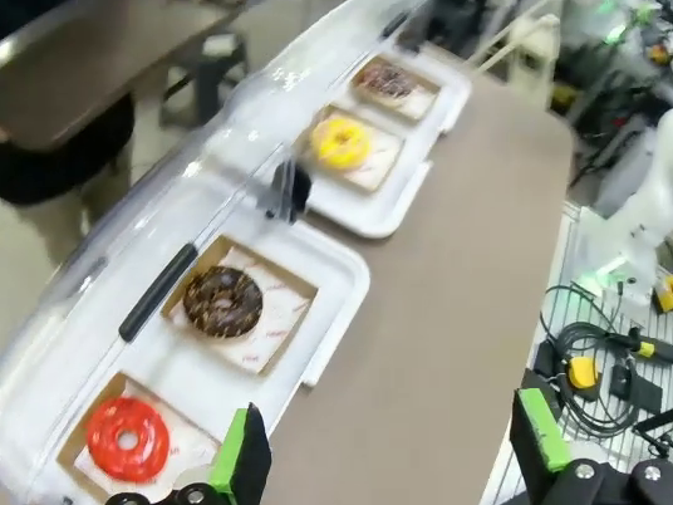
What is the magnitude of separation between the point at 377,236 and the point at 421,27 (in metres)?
0.483

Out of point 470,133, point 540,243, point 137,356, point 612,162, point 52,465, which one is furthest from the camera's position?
point 612,162

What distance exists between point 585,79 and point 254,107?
2528 mm

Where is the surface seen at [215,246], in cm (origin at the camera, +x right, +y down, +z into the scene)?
(-14.8, -0.8, 54.2)

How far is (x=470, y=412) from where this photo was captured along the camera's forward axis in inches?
20.90

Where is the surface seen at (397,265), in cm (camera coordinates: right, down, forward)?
(8.3, 1.8, 62.0)

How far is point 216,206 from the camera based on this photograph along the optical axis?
1.327ft

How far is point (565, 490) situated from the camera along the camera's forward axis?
0.080 meters

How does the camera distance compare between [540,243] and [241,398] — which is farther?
[540,243]

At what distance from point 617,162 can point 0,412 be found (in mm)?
2737

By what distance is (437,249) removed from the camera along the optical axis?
0.647 m

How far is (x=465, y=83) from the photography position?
0.836 meters

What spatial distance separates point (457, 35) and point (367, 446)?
2.670 m

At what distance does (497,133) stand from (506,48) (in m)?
1.189

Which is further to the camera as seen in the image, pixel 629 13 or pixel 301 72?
pixel 629 13

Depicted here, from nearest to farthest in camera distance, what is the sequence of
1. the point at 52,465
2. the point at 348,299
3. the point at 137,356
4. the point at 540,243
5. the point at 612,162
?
the point at 52,465 < the point at 137,356 < the point at 348,299 < the point at 540,243 < the point at 612,162

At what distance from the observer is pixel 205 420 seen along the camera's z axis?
46.2 cm

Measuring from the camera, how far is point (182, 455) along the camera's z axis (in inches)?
16.93

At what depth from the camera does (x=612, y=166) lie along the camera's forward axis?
7.479 feet

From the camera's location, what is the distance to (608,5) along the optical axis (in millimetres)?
1949

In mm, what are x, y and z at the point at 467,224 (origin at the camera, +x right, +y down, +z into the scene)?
(203, -45, 684)

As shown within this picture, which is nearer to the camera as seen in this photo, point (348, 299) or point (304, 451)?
point (304, 451)

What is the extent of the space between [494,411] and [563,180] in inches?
19.30
